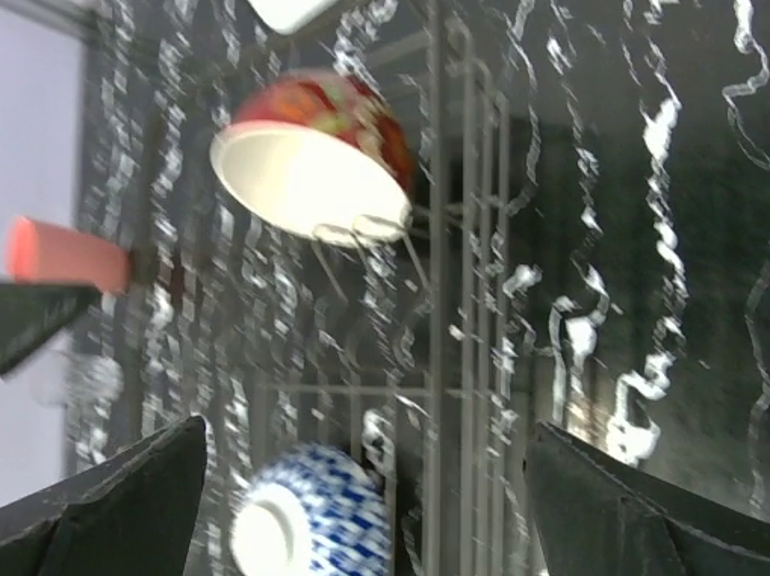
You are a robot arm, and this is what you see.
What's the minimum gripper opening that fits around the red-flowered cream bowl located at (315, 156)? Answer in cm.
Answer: Roughly 10.6 centimetres.
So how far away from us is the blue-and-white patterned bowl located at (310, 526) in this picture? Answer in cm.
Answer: 35.8 centimetres or so.
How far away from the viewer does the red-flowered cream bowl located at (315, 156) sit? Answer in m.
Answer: It's roughly 0.308 metres from the lens.
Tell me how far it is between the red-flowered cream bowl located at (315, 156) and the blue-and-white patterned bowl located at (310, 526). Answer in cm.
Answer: roughly 21.3 centimetres
